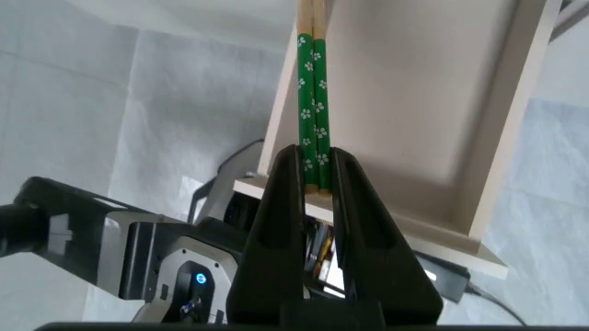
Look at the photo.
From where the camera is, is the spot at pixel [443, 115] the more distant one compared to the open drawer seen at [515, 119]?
Yes
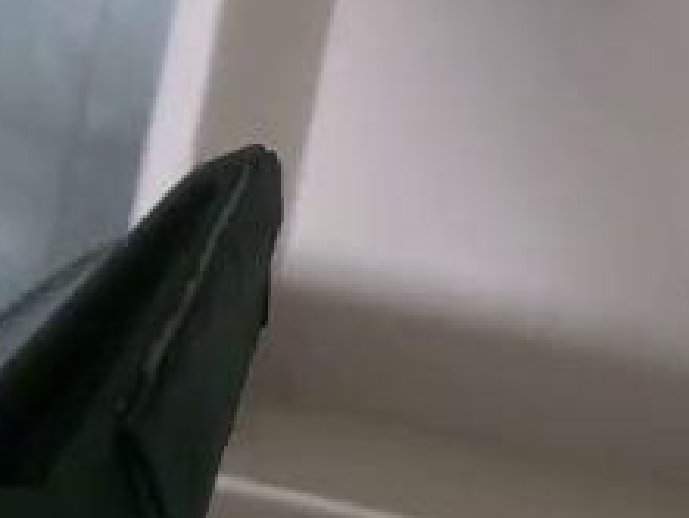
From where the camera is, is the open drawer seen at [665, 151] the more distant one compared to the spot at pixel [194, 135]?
Yes
